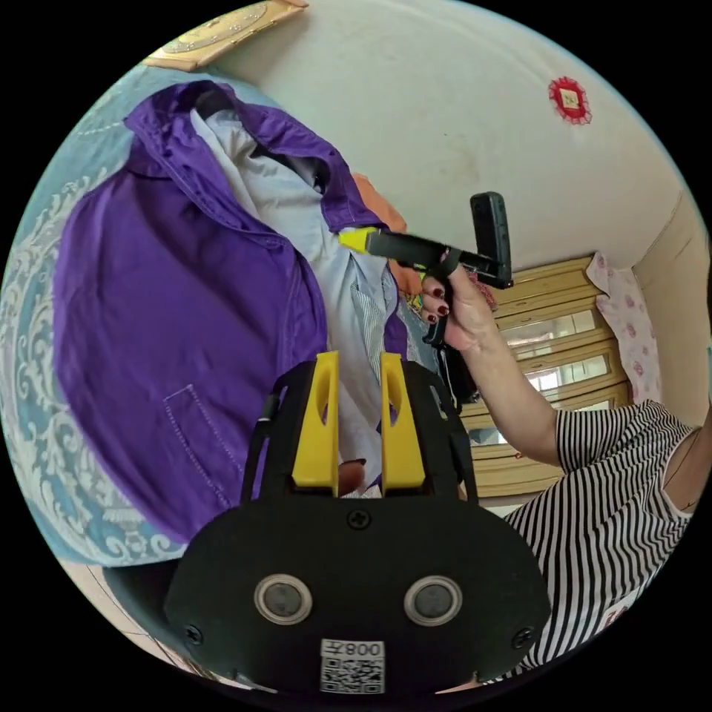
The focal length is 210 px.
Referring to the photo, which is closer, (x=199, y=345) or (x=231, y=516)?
(x=231, y=516)

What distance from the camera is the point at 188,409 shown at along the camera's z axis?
0.100 metres

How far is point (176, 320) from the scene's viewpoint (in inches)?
3.91

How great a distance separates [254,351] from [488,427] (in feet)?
5.966

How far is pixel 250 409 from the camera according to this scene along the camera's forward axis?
128 millimetres

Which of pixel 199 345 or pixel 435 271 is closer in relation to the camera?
pixel 199 345

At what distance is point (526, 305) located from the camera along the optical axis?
135.2 centimetres

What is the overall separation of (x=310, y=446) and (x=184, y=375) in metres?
0.096

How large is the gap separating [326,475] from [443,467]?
41mm

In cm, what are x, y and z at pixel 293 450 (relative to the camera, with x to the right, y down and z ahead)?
(-2.5, 3.2, 7.1)

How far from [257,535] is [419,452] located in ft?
0.196

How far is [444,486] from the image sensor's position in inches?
2.34

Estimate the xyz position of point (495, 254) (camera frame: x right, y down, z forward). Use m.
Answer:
(0.150, -0.120, 0.184)

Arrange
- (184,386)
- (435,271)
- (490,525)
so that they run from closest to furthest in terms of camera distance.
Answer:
(490,525) < (184,386) < (435,271)

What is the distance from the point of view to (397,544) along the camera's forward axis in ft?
0.134

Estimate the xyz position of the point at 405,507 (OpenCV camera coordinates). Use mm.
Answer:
(13, 40, 49)

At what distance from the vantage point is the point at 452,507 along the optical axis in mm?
48

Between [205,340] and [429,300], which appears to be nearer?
[205,340]

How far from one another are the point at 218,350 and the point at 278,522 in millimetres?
116

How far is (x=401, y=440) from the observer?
0.246 feet

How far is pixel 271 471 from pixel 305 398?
36 mm

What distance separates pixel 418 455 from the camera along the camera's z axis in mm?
70

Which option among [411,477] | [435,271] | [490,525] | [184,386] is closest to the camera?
[490,525]
